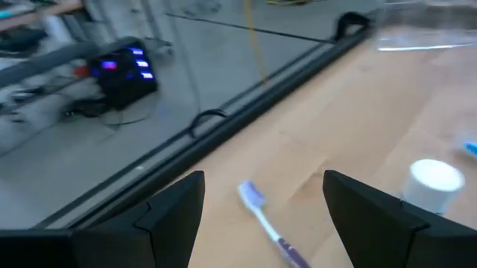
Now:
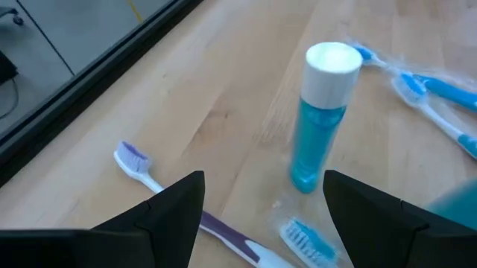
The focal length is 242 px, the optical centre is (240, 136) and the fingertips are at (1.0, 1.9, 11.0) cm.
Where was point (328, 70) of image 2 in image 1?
[430, 185]
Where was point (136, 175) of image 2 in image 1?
[252, 208]
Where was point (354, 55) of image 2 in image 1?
[454, 177]
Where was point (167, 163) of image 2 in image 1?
[276, 205]
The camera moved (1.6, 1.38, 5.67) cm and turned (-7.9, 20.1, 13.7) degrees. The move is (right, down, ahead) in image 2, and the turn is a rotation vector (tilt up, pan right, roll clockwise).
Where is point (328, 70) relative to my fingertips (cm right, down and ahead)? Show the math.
In image 1: (430, 185)
Lens distortion: small
Corrected for the turn = (430, 185) rotated by (7.9, -20.1, -13.7) degrees = (320, 117)
Disparity in y = 117 − 70 = 47 px
Pixels from centre = 117 − 136 = -19 px
Depth = (focal length × move down − pixels from centre × move ahead) ÷ disparity = (242 × 1.38 − (-19) × 5.67) ÷ 47 = (333.96 − (-107.73)) ÷ 47 = 441.69 ÷ 47 = 9.4 cm
Right of the camera = (x − centre x) × depth ÷ focal length = (328 − 240) × 9.4 ÷ 242 = 3.4 cm
Down from the camera = (y − centre y) × depth ÷ focal length = (70 − 136) × 9.4 ÷ 242 = -2.6 cm
From the fingertips = (right, down, depth) − fingertips = (3.4, -2.6, 9.4) − (1.0, 1.9, 11.0) = (2.4, -4.5, -1.6) cm
Between the fingers? no
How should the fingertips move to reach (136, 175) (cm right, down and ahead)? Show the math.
In image 1: (252, 208)
Lens distortion: small
Corrected for the turn = (252, 208) rotated by (7.9, -20.1, -13.7) degrees = (180, 180)
Disparity in x = 180 − 136 = 44 px
Pixels from centre = 180 − 240 = -60 px
Depth = (focal length × move right − pixels from centre × move ahead) ÷ disparity = (242 × 1.6 − (-60) × 5.67) ÷ 44 = (387.2 − (-340.2)) ÷ 44 = 727.4 ÷ 44 = 16.5 cm
Right of the camera = (x − centre x) × depth ÷ focal length = (136 − 240) × 16.5 ÷ 242 = -7.1 cm
Down from the camera = (y − centre y) × depth ÷ focal length = (175 − 136) × 16.5 ÷ 242 = 2.7 cm
From the fingertips = (right, down, depth) − fingertips = (-7.1, 2.7, 16.5) − (1.0, 1.9, 11.0) = (-8.1, 0.8, 5.5) cm
Between the fingers? no
